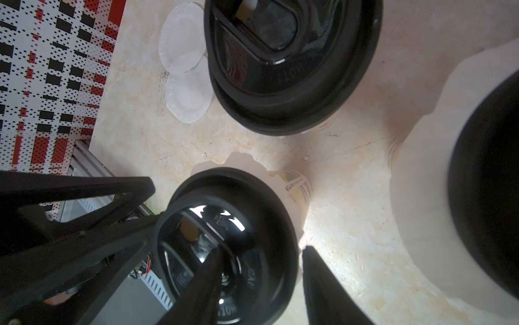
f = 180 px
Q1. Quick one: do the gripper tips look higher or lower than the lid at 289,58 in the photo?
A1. lower

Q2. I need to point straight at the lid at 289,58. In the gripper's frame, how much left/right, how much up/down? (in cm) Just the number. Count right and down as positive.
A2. [1.1, -8.9]

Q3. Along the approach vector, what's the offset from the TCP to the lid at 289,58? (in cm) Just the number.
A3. 2.7

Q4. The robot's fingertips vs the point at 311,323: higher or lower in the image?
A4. higher

